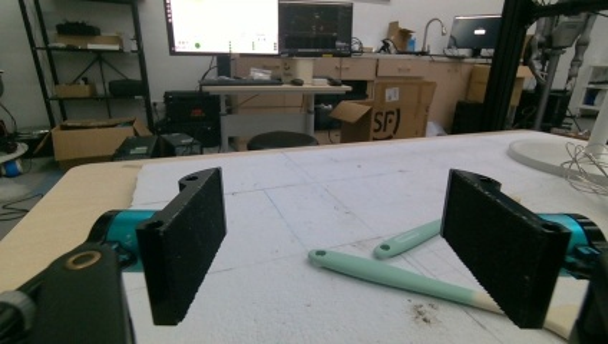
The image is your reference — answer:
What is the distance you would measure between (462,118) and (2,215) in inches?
140.48

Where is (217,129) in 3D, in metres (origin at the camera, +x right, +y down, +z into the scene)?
(-0.758, -0.365, 2.716)

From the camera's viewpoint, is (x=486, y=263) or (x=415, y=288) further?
(x=415, y=288)

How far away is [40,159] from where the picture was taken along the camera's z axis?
2390mm

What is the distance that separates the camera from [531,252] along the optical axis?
6.3 cm

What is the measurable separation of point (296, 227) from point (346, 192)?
9.3 cm

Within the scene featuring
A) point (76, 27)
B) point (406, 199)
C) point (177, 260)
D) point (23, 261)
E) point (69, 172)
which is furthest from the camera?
point (76, 27)

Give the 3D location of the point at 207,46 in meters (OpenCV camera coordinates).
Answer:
(-0.518, -0.668, 1.658)

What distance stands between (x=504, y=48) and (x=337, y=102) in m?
1.14

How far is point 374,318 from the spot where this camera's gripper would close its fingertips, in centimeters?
10.2

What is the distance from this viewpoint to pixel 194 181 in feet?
0.29

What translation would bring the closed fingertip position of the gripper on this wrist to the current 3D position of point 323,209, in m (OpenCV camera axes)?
(0.009, 0.030, 0.186)

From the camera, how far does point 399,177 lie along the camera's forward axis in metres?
0.39

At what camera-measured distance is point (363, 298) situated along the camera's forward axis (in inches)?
7.44

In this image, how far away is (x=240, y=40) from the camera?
1.73 metres

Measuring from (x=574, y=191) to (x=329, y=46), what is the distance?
182.1 centimetres

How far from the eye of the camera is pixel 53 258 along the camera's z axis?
0.825 feet

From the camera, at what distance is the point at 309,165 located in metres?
0.42

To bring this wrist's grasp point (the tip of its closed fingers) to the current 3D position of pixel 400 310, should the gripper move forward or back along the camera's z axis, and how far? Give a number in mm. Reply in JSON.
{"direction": "forward", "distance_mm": 67}

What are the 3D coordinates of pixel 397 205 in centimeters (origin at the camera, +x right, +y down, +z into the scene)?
(9.4, 3.4, 31.3)

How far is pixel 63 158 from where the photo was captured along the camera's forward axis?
2101mm

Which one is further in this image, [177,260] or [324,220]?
[324,220]

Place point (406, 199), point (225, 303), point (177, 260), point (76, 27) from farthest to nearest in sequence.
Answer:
point (76, 27) > point (406, 199) > point (225, 303) > point (177, 260)

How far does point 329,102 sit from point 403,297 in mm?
2177

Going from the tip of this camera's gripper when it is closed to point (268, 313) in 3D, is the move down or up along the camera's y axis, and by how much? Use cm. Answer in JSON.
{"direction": "down", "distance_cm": 7.3}

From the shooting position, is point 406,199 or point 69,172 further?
point 69,172

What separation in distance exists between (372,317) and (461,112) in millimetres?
3383
